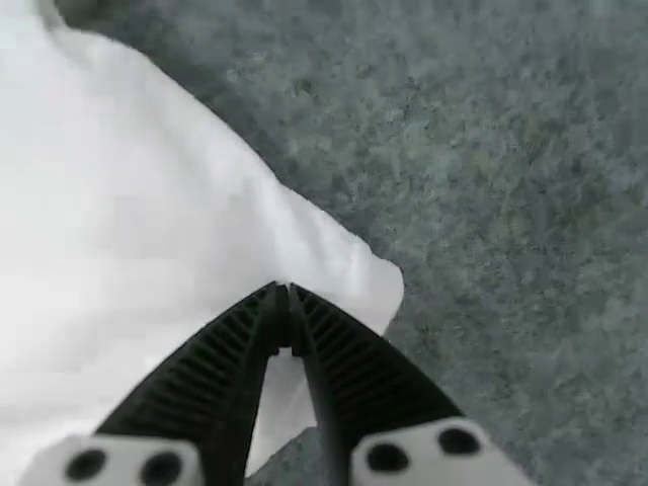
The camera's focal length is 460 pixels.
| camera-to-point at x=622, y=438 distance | 0.180m. |
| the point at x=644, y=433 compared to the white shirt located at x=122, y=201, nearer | The white shirt located at x=122, y=201. |
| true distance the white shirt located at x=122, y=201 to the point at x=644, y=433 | 0.210m. |
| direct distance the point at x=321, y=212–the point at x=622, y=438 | 0.155m. |
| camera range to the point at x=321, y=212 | 0.129m. |
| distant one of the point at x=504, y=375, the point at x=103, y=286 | The point at x=504, y=375. |
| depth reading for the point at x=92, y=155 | 0.114m. |
